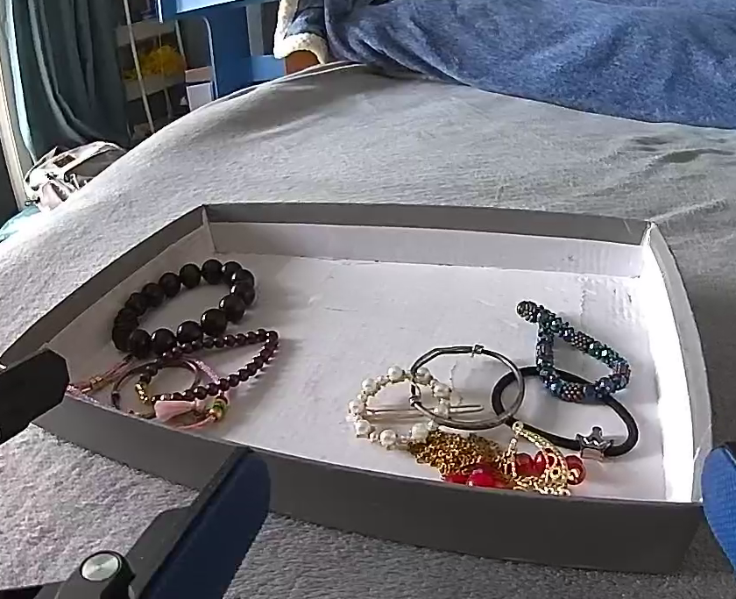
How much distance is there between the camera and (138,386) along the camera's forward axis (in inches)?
9.40

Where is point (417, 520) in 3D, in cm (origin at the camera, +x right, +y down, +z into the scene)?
(1.3, 6.5, 14.9)

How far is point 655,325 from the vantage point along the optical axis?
0.732 ft

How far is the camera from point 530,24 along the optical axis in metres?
0.821

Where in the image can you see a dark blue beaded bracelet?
[576,351]

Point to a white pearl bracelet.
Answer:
[392, 418]

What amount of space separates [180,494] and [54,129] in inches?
76.25

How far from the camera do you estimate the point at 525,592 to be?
13.9cm

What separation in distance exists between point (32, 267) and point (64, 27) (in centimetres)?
174.0

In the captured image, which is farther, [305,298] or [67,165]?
[67,165]

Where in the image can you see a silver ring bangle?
[462, 381]

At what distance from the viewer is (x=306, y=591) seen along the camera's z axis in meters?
0.150

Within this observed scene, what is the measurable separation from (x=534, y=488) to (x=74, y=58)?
6.910 feet

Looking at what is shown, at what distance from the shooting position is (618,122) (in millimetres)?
689

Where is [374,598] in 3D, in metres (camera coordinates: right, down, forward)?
(-0.002, 0.089, 0.146)

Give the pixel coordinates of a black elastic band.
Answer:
(619,431)

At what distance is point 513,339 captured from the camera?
24.5 cm

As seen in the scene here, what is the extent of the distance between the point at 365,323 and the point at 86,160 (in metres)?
1.584

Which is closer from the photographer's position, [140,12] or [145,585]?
[145,585]

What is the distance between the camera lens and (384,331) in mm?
267

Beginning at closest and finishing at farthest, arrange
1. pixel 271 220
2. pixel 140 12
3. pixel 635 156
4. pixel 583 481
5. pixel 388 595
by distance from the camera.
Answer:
pixel 388 595 < pixel 583 481 < pixel 271 220 < pixel 635 156 < pixel 140 12
